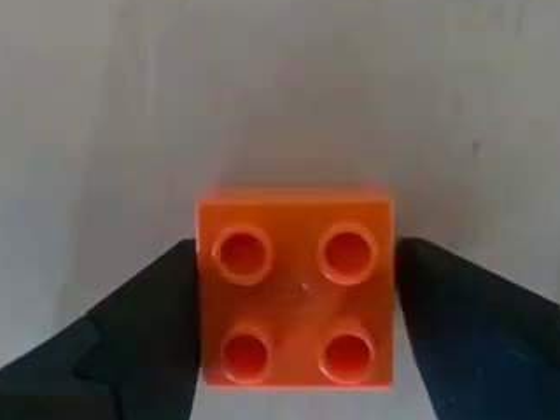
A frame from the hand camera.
**Give me the range from the camera to the orange block seen at column 298, row 314.**
9.5 cm

**How far is point column 259, row 151 from me, looking through this camera?**
11.0 cm

**What's the as-the-crow-flies distance from the orange block seen at column 298, row 314 to point column 539, row 65?**
6.5 cm

**In this image, which is closer: point column 268, row 114 or point column 489, row 315?**
Point column 489, row 315

**How far is point column 373, row 161 from point column 167, row 363?**
5.5 cm

**camera distance: point column 426, row 30 less than point column 167, row 363? (yes/no)**
No

**Please report the distance between the lens and point column 373, row 161.**
11.0 cm

